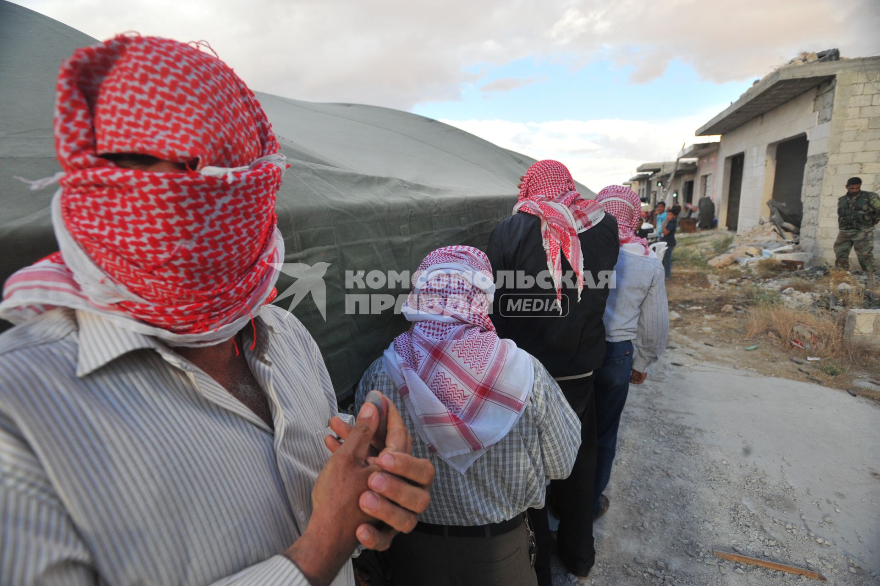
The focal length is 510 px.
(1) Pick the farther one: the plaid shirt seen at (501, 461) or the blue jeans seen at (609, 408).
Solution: blue jeans
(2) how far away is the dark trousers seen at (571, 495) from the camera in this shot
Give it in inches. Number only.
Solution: 75.2
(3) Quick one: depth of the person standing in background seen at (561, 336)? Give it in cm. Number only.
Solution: 191.7
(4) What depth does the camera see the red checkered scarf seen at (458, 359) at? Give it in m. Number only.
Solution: 1.367
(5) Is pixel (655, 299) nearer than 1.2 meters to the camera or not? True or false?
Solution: false
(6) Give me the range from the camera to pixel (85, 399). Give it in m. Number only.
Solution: 0.771
